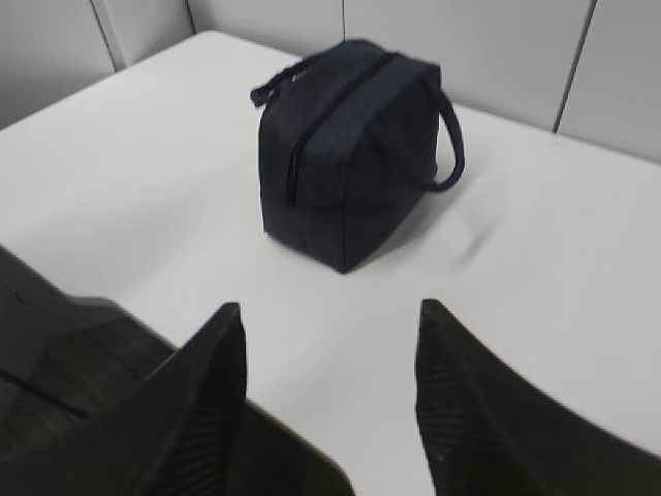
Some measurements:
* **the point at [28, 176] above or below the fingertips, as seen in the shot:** Above.
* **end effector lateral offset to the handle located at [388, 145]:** Right by 6.4 centimetres.
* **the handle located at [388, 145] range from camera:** 47.6 centimetres.
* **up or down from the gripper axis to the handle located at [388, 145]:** Down.
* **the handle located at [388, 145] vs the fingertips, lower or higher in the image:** Higher.
